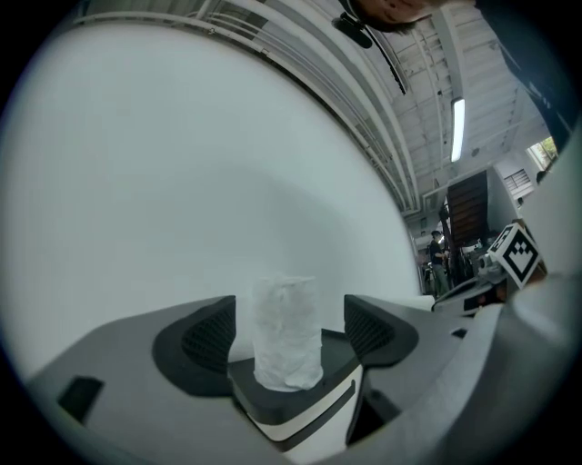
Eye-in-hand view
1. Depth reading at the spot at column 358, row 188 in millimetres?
653
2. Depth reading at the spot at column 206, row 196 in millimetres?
160
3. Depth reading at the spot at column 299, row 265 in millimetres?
229
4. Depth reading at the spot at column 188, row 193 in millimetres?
144
